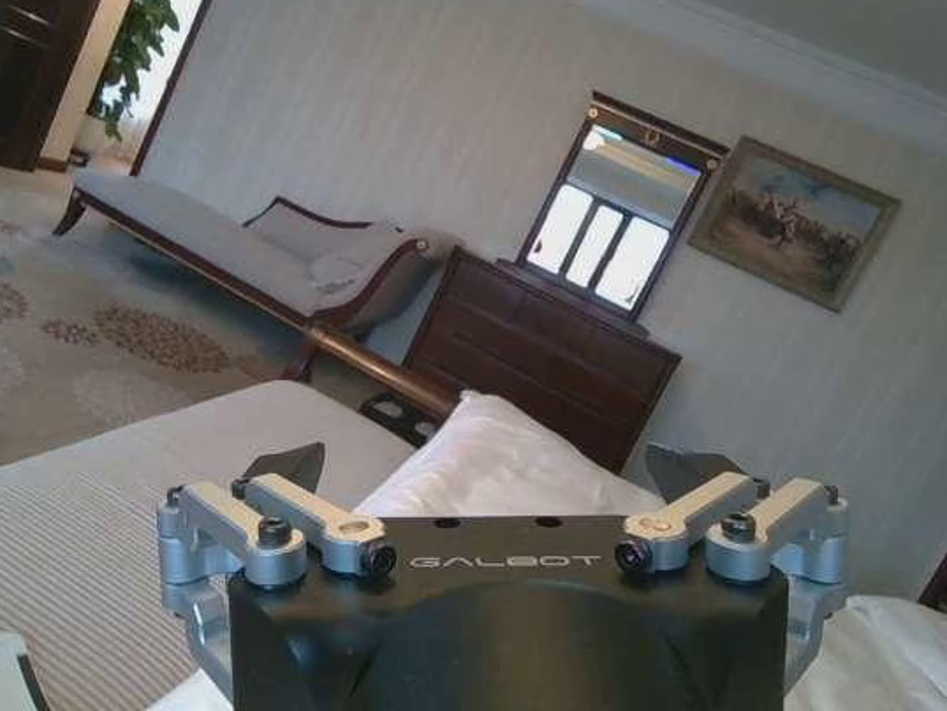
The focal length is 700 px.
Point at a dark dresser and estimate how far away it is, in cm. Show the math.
Pixel: (507, 333)
Endpoints: (434, 303), (650, 411)
Size in the image = sqrt((650 - 434)^2 + (411 - 303)^2) = 241 px
True size ≈ 112.2 cm
Depth = focal length * true size / size in the image = 700 * 112.2 / 241 = 325.9 cm
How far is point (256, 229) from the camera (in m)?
3.969
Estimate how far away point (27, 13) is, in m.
4.021
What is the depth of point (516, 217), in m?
3.745
